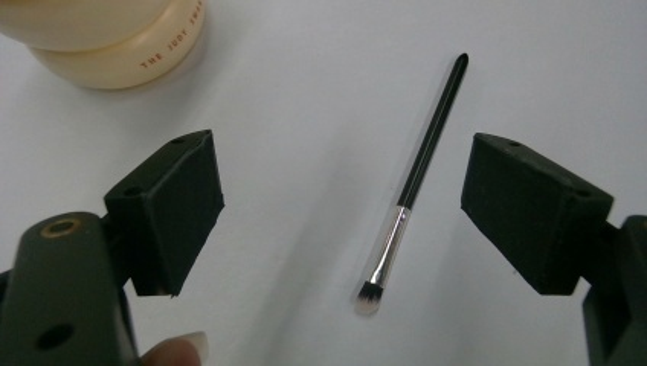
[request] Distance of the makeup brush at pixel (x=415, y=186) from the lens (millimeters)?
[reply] Somewhere near 174 millimeters.
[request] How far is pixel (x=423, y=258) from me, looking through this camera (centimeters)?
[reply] About 16.3 centimeters.
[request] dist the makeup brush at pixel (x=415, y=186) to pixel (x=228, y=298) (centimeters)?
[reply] About 11.0 centimeters apart.
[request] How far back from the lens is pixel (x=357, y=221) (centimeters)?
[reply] 17.0 centimeters.
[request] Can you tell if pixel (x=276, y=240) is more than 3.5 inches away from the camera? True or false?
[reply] true
